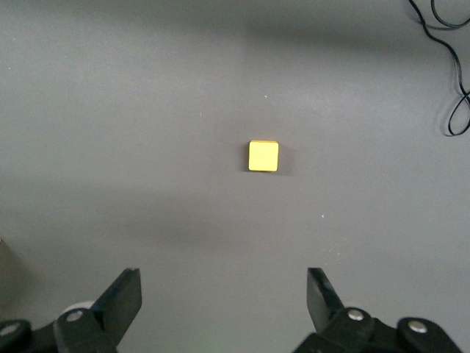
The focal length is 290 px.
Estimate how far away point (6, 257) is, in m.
0.638
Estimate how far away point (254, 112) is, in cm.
53.9
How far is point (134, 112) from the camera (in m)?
0.557
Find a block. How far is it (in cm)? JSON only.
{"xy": [264, 156], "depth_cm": 50.1}
